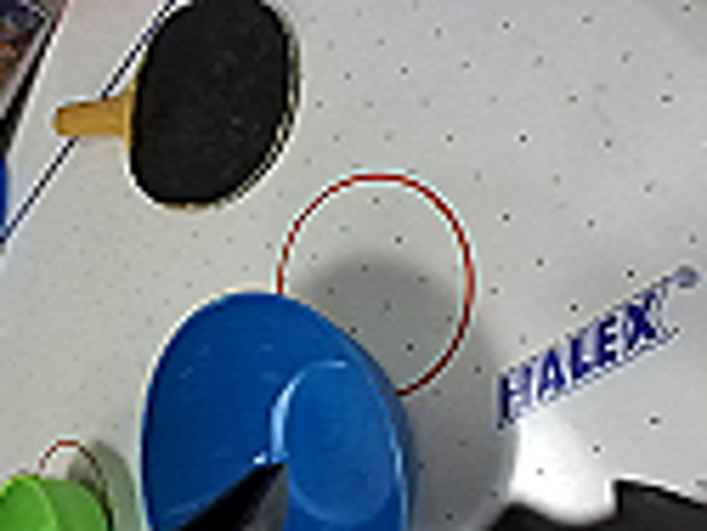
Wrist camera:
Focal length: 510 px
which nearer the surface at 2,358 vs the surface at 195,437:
the surface at 195,437
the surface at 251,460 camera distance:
293 mm
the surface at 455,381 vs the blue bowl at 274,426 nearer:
the surface at 455,381
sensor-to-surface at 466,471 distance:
233 mm
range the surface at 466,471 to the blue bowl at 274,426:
116 mm
